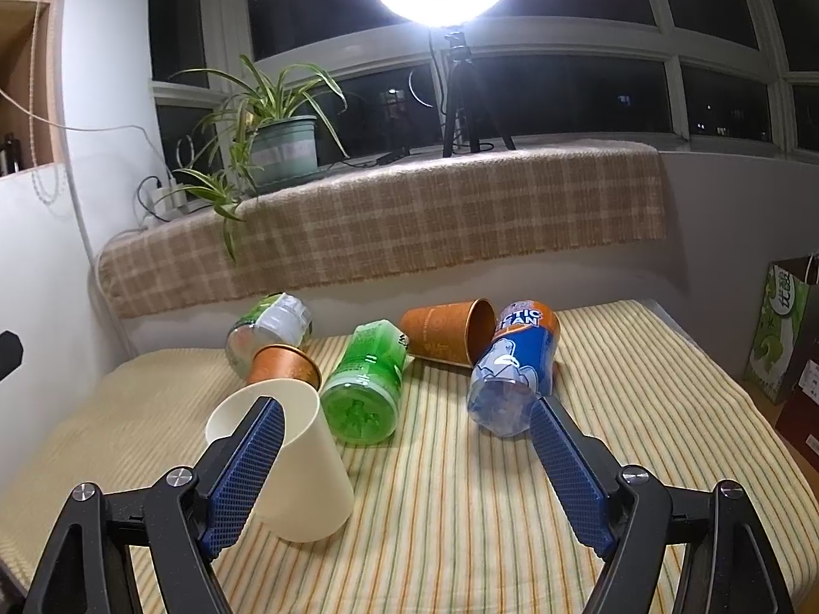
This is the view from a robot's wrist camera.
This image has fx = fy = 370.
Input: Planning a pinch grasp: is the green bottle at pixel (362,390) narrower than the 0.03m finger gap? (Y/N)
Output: N
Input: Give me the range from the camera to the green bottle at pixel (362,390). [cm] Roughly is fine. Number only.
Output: 27
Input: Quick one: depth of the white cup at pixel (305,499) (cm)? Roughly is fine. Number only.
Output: 19
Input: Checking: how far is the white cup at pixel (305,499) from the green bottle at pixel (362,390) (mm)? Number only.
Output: 98
